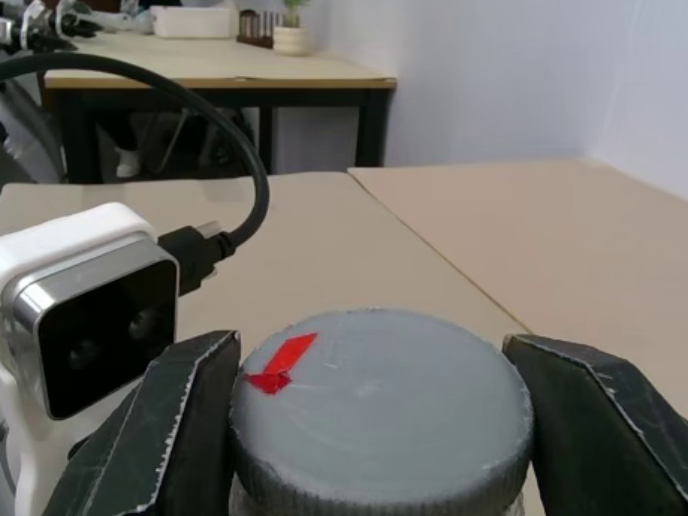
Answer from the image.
Operator: camera to the spot at pixel (33, 398) distance pls
Robot: The camera is 14.2cm from the spot at pixel (33, 398).
Operator: Who's farther from the camera here, the spot at pixel (428, 456) or the spot at pixel (80, 365)?
Robot: Farther: the spot at pixel (80, 365)
Operator: Identify the one closer to the camera: the spot at pixel (256, 428) or the spot at pixel (162, 477).
Robot: The spot at pixel (162, 477) is in front.
Operator: what is distance of the spot at pixel (355, 409) to the camera
Robot: About 8.5cm.
